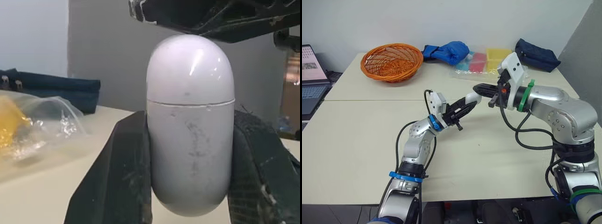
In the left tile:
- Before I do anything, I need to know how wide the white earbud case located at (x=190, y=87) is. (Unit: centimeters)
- About 1.9 cm
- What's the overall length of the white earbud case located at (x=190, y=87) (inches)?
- About 1.7 in
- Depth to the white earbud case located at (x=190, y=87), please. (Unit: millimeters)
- About 74 mm
